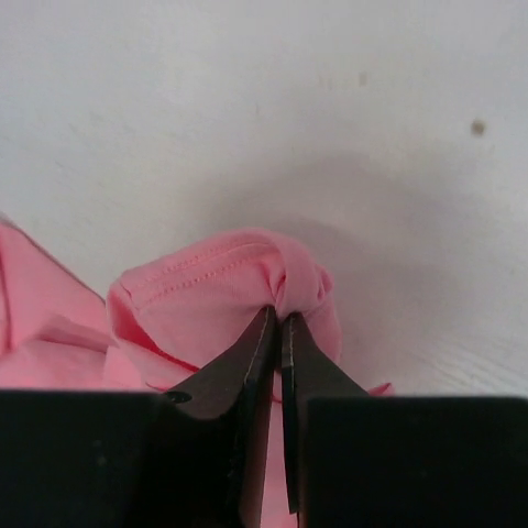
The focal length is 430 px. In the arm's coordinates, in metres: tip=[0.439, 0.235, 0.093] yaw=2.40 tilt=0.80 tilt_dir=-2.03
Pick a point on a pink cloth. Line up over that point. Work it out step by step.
Pink cloth: pixel (26, 327)
Where the gripper would land: (325, 286)
Error right in the image ≈ -0.193 m
Error up in the image ≈ -0.035 m
Image right, in the arm's axes = (cos(yaw), sin(yaw)) = (cos(2.40), sin(2.40)) = (-0.737, 0.675)
Image up, in the arm's axes = (-sin(yaw), cos(yaw)) = (-0.675, -0.737)
Move = error right * image right + error up * image up = -0.193 * (-0.737, 0.675) + (-0.035) * (-0.675, -0.737) = (0.166, -0.104) m
New position = tip + move = (0.439, 0.235) + (0.166, -0.104) = (0.605, 0.131) m
Length of the move = sqrt(0.166^2 + (-0.104)^2) = 0.196 m
Lined up before moving (within 0.02 m)? 0.196 >= 0.02, so no
